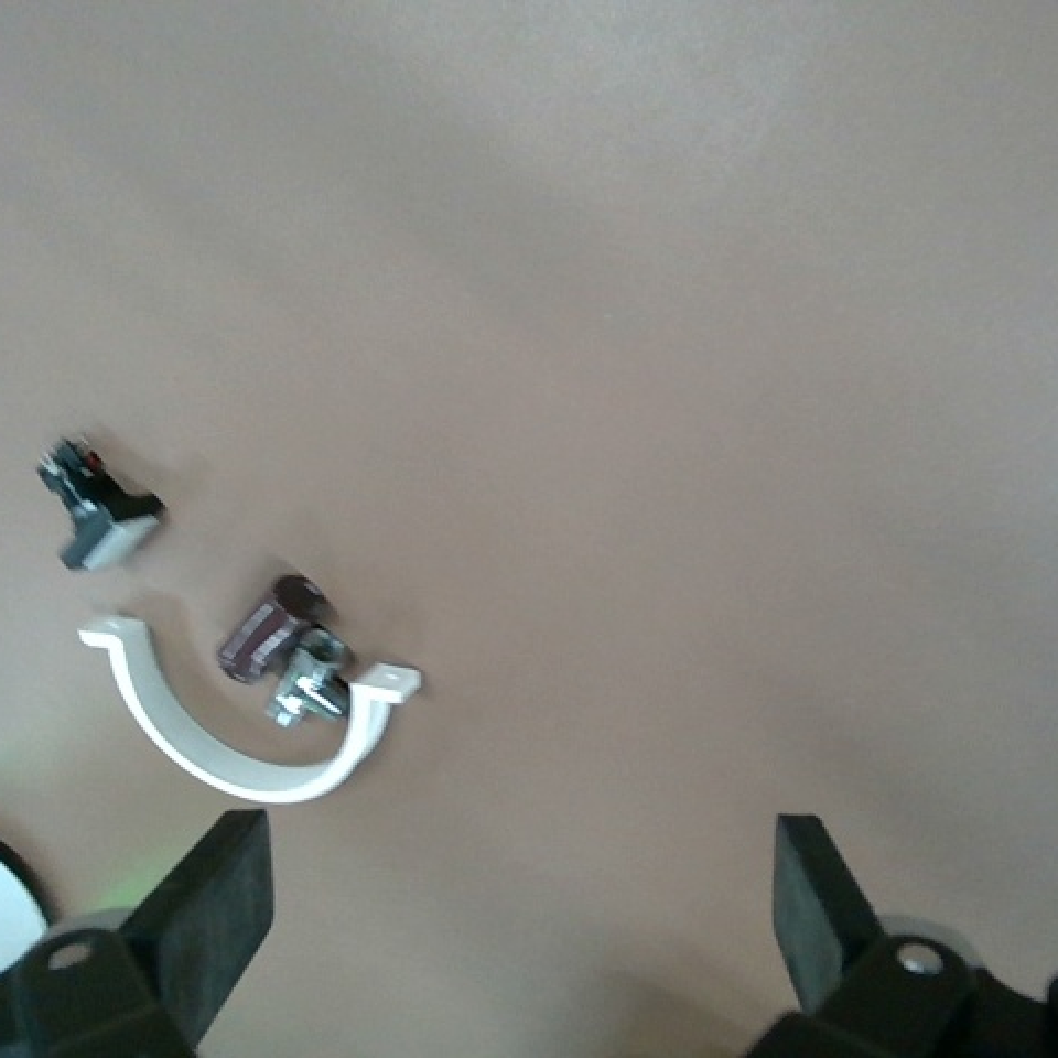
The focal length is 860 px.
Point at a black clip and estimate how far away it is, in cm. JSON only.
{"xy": [95, 503], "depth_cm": 44.1}
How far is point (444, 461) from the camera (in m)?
0.403
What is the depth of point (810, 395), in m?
0.349
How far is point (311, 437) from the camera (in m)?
0.418
